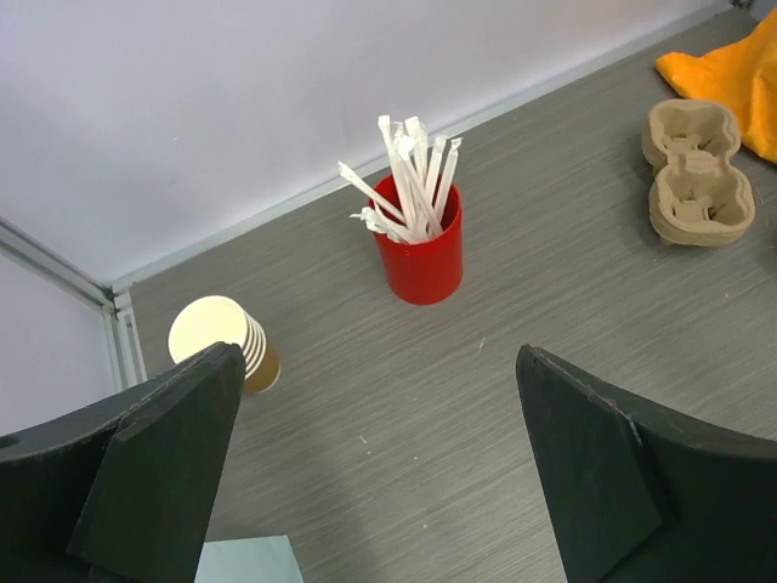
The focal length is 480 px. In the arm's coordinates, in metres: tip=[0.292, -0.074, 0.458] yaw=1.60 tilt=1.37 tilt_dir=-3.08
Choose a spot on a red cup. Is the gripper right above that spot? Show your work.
Red cup: pixel (425, 272)
Where the gripper would land: (447, 492)
Error right in the image ≈ -0.007 m
Error up in the image ≈ 0.233 m
Image right, in the arm's axes = (cos(yaw), sin(yaw)) = (cos(1.60), sin(1.60)) = (-0.029, 1.000)
Image up, in the arm's axes = (-sin(yaw), cos(yaw)) = (-1.000, -0.029)
Move = error right · image right + error up · image up = -0.007 · (-0.029, 1.000) + 0.233 · (-1.000, -0.029) = (-0.233, -0.014) m
Target = tip + move = (0.292, -0.074) + (-0.233, -0.014) = (0.059, -0.088) m
Length of the move = √((-0.233)² + (-0.014)²) = 0.233 m
Lined up (within 0.02 m)? 0.233 ≥ 0.02, so no
